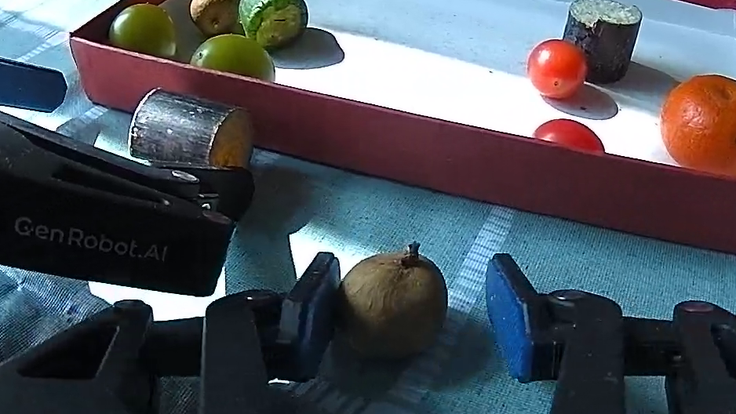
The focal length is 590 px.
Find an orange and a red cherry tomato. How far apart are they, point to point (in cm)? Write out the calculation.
Orange: pixel (713, 123), depth ≈ 19.6 cm
Red cherry tomato: pixel (556, 63), depth ≈ 24.1 cm
Gap in the image plane ≈ 5.6 cm
Depth gap = 24.1 − 19.6 = 4.5 cm
Straight-line distance = √(gap in the image plane² + depth gap²) = √(5.6² + 4.5²) = 7.2 cm
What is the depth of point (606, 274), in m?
0.17
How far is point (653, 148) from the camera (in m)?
0.23
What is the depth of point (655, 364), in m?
0.09
